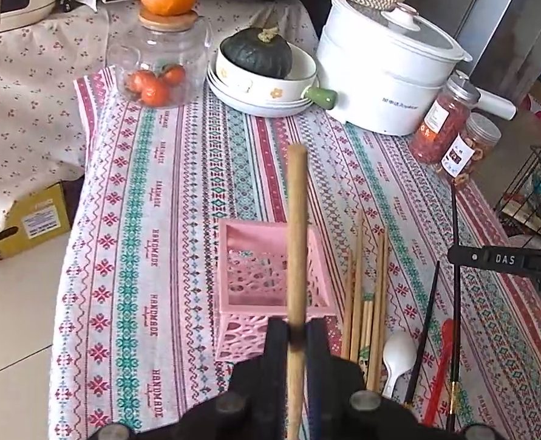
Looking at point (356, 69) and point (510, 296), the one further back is point (356, 69).
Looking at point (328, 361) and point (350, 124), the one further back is point (350, 124).
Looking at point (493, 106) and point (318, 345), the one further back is point (493, 106).
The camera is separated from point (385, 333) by 347 millimetres.
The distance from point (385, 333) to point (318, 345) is 274 millimetres.
